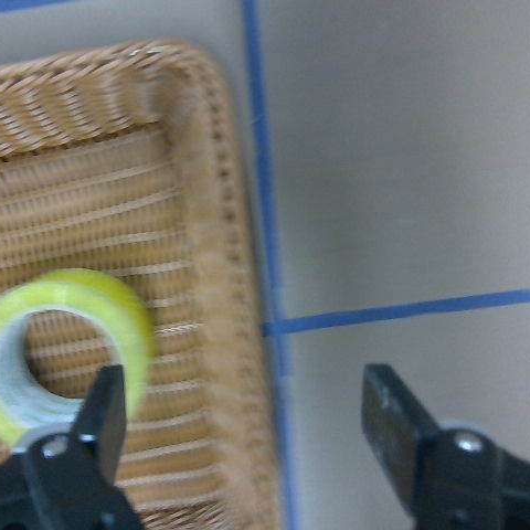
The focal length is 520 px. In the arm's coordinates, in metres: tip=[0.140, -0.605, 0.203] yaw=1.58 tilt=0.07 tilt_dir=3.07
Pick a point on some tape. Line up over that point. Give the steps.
Tape: at (11, 403)
Spot straight below the gripper: (231, 297)
Error right in the image ≈ -0.142 m
Error up in the image ≈ -0.071 m
Image right, in the arm's axes = (cos(yaw), sin(yaw)) = (cos(1.58), sin(1.58)) = (-0.009, 1.000)
Image up, in the arm's axes = (-sin(yaw), cos(yaw)) = (-1.000, -0.009)
Move = error right · image right + error up · image up = -0.142 · (-0.009, 1.000) + (-0.071) · (-1.000, -0.009) = (0.072, -0.141) m
Goal = tip + move = (0.140, -0.605) + (0.072, -0.141) = (0.212, -0.746) m
Distance to move = √(0.072² + (-0.141)²) = 0.158 m
Already lined up (within 0.02 m)? 0.158 ≥ 0.02, so no
